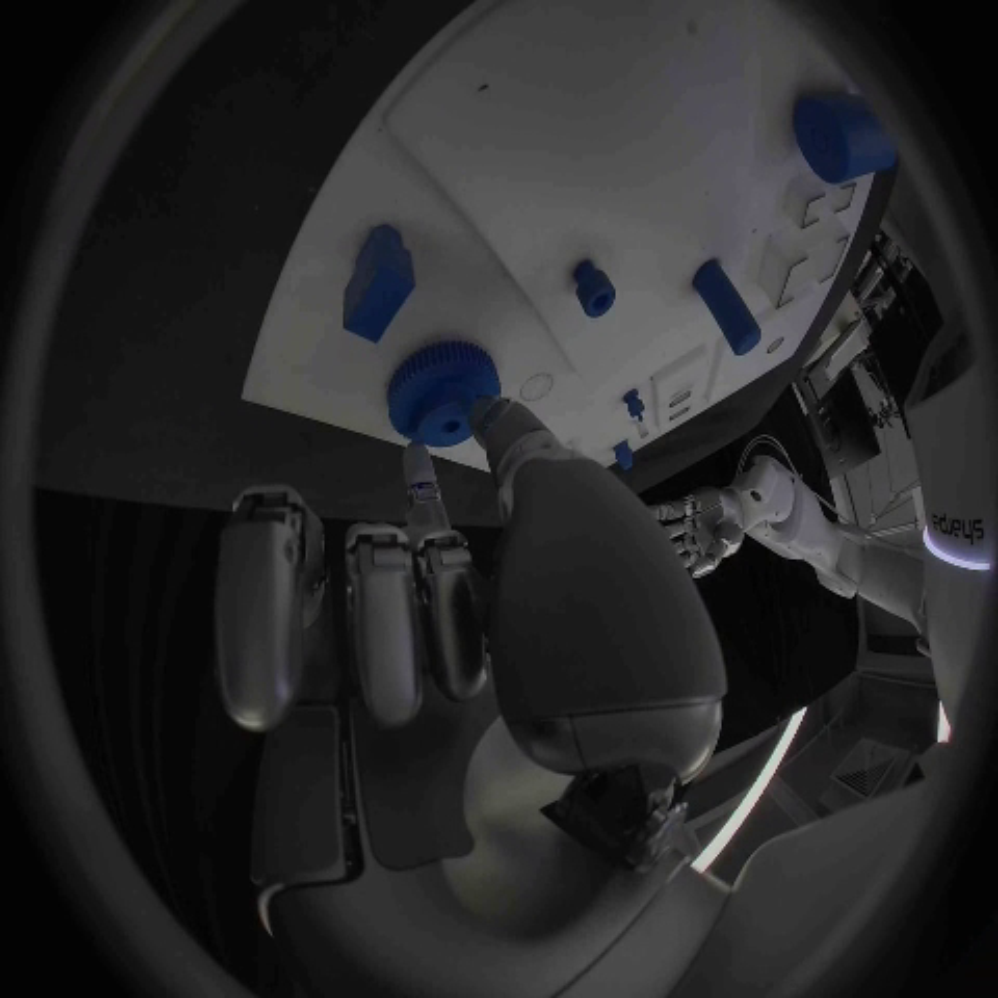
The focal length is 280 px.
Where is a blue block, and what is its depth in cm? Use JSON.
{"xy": [383, 279], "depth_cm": 6.2}
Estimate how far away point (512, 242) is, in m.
0.075
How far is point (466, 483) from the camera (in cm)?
27.9
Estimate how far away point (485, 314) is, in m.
0.114
